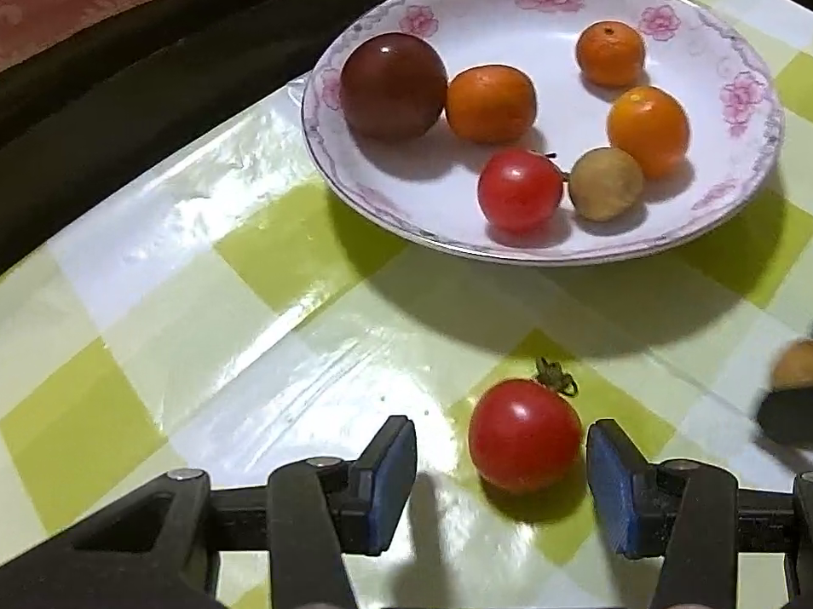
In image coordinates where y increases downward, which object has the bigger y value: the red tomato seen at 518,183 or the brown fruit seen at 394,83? the red tomato
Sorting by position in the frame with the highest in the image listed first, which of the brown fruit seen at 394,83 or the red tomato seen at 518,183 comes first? the brown fruit
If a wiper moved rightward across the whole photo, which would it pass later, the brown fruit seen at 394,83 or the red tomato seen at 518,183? the red tomato
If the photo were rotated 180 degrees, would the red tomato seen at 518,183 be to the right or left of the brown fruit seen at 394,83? left
